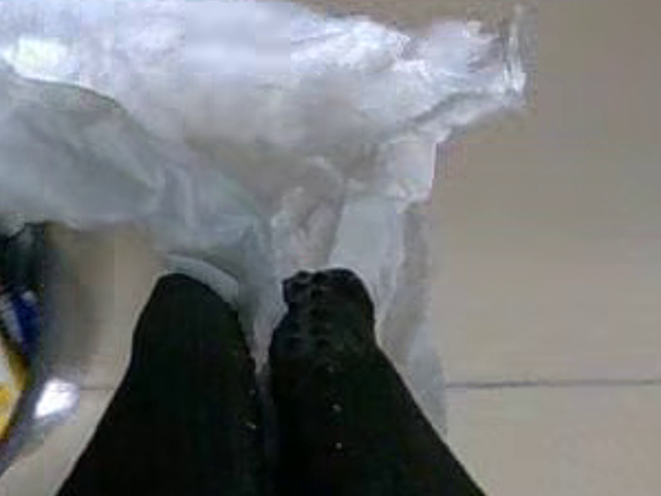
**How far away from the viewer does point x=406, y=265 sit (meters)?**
Point x=406, y=265 sits about 0.12 m away.

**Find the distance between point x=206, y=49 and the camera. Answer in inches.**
5 in or so.

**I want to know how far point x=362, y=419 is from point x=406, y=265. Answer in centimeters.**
Estimated: 5 cm.

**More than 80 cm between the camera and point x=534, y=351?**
No.

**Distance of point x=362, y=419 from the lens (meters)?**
Roughly 0.07 m from the viewpoint.

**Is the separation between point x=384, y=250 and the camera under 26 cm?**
Yes.

